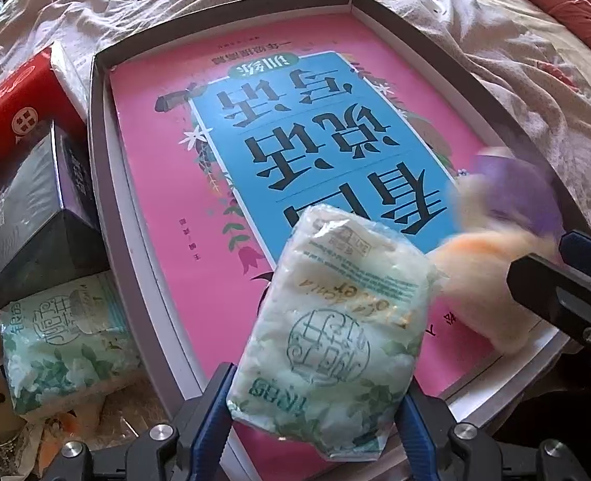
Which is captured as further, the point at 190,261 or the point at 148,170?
the point at 148,170

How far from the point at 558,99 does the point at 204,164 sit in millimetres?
321

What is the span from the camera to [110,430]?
4.42 inches

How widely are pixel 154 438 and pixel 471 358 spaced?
0.440ft

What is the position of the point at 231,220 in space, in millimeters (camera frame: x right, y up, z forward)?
(-31, 10, 152)

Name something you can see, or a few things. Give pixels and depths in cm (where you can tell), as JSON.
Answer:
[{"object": "grey tray", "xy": [99, 181], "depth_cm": 12.8}, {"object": "pale green tissue pack", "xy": [340, 329], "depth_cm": 9.0}, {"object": "dark box", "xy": [26, 213]}, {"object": "toy", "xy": [485, 276], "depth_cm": 10.7}]

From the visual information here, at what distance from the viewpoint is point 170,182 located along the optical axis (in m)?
0.161

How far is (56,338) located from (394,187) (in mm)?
174

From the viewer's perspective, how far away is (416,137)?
180 mm

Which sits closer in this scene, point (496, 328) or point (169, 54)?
point (496, 328)

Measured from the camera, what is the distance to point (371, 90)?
19.6cm

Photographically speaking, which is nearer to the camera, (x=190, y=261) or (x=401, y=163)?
(x=190, y=261)

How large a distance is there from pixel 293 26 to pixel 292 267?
228mm

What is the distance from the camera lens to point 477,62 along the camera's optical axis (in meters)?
0.224

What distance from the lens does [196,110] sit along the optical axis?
7.19 inches

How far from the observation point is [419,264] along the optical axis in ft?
0.323

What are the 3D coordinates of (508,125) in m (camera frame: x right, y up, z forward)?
(0.131, 0.079, 0.161)

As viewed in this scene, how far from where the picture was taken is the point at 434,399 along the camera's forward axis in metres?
0.083
